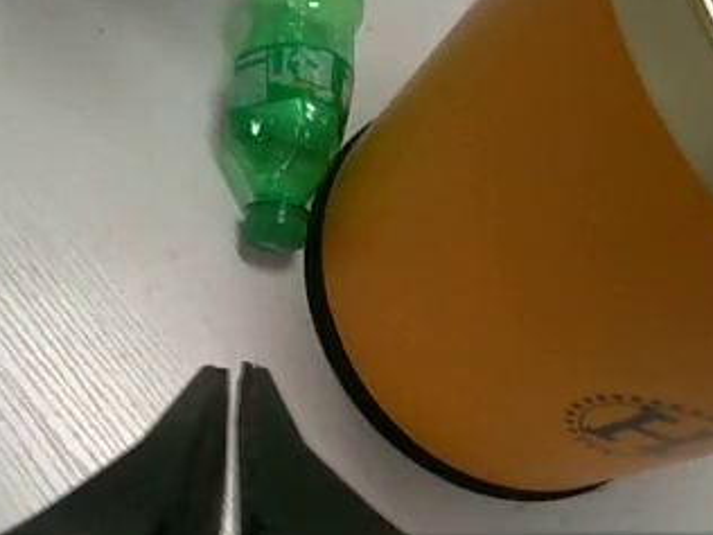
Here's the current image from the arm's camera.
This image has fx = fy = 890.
Relative to the surface at (671, 398), the surface at (635, 486) is further back by 17.7 cm.
The camera depth at the surface at (197, 197) is 44.4 cm.
Relative to the camera, the surface at (303, 454) sits at a depth of 10.5 cm.
The distance from the camera to the surface at (538, 68) is 28.2 cm.
The surface at (395, 66) sits 52.3 cm from the camera.
From the viewpoint of this photo, the surface at (260, 328) is 43.2 cm away.
